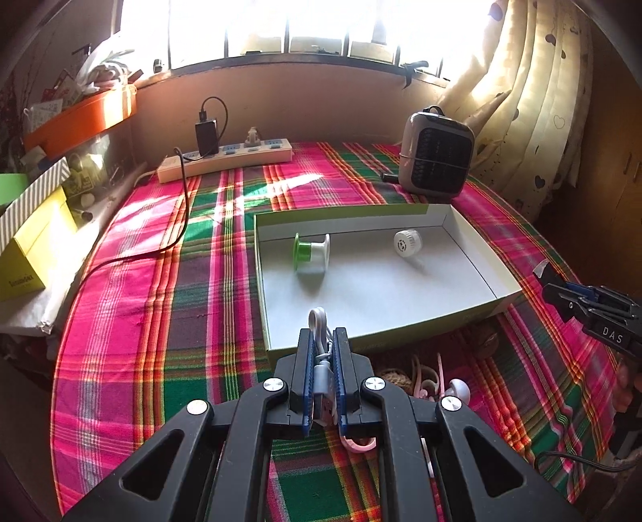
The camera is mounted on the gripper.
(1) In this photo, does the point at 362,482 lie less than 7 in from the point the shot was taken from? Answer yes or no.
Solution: yes
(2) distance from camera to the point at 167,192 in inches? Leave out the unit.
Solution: 13.3
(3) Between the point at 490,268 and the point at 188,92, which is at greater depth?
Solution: point at 188,92
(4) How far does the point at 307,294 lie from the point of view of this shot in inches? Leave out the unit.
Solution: 8.3
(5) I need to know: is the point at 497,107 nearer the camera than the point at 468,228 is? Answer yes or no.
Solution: no
